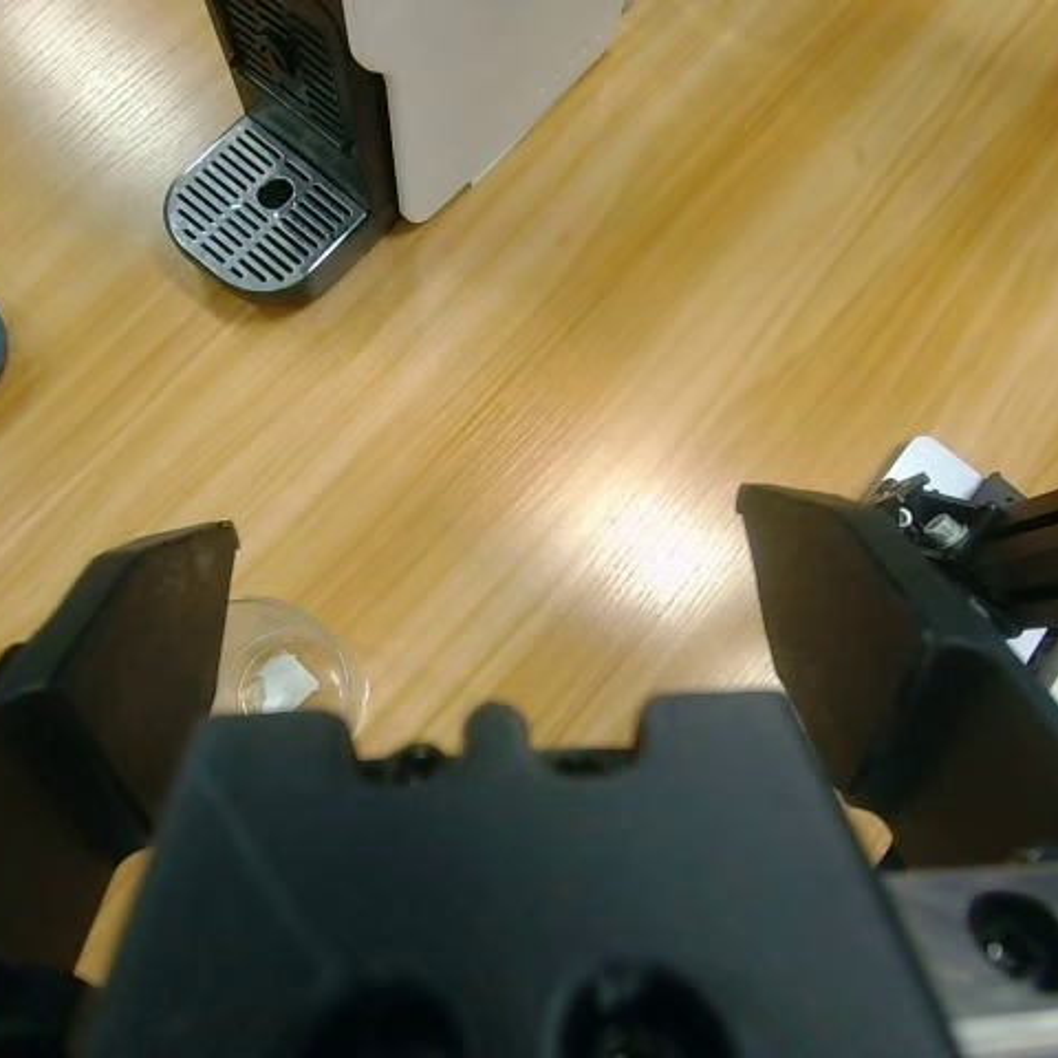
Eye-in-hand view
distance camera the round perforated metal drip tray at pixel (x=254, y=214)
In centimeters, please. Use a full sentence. The round perforated metal drip tray at pixel (x=254, y=214) sits 32.5 centimeters from the camera.
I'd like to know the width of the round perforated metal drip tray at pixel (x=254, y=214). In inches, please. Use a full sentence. The true width of the round perforated metal drip tray at pixel (x=254, y=214) is 3.3 inches.
